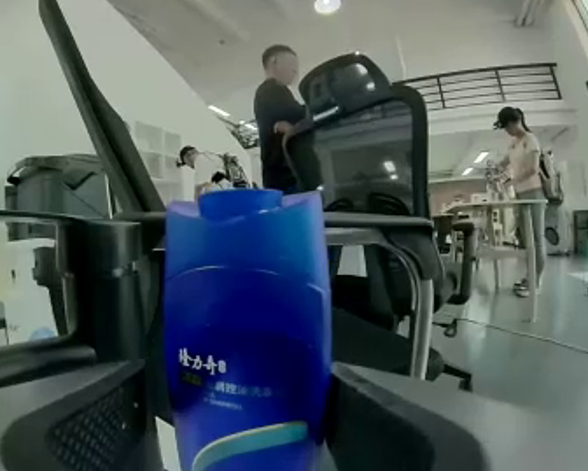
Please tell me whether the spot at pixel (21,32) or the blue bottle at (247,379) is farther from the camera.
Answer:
the spot at pixel (21,32)
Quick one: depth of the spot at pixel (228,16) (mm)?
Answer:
5268 mm
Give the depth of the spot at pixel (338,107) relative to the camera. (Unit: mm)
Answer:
745 mm
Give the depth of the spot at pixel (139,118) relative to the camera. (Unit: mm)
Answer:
2509 mm
